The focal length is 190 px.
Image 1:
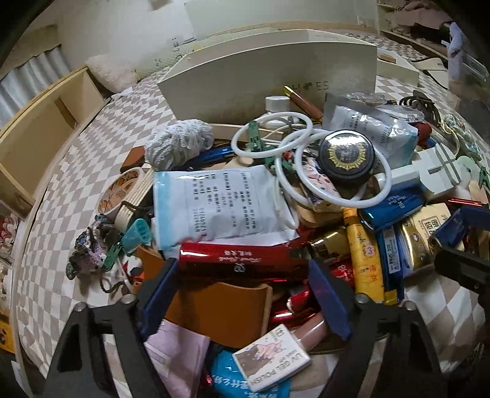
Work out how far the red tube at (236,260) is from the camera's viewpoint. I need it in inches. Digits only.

4

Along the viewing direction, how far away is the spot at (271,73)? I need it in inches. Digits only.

7

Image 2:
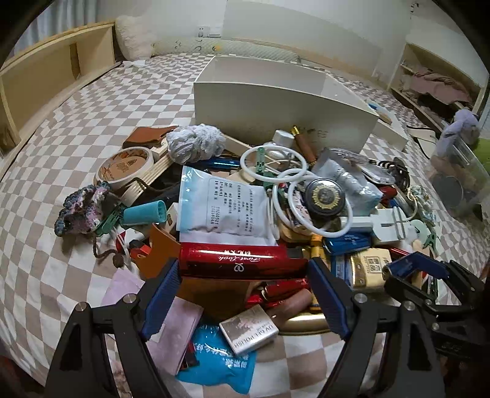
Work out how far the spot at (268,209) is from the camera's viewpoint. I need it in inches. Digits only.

7

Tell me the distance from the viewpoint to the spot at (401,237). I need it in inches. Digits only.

6

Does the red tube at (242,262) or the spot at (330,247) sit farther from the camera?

spot at (330,247)

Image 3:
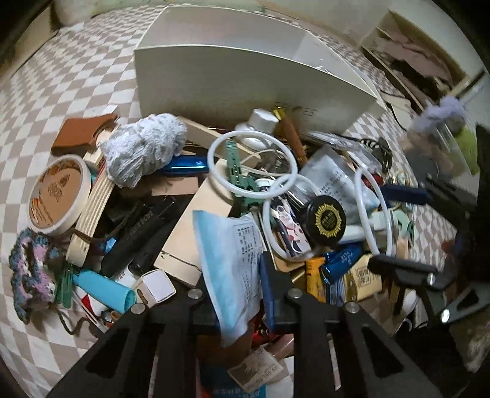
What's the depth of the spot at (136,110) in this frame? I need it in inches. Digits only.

7

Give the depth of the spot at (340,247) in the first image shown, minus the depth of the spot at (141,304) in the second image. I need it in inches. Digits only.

2

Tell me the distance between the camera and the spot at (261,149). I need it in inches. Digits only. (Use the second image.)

9

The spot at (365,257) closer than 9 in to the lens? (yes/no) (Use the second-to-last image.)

Yes

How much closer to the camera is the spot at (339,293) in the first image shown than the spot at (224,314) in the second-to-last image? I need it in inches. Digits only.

2

